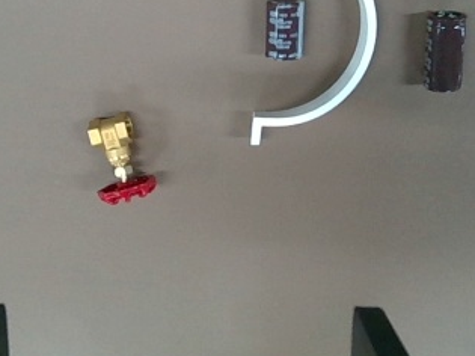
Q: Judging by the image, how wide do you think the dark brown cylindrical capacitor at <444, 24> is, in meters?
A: It measures about 0.027 m.
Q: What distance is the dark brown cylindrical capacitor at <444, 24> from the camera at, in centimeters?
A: I'd estimate 45.6 cm.
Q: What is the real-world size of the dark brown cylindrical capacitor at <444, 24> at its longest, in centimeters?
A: Best guess, 6.4 cm.
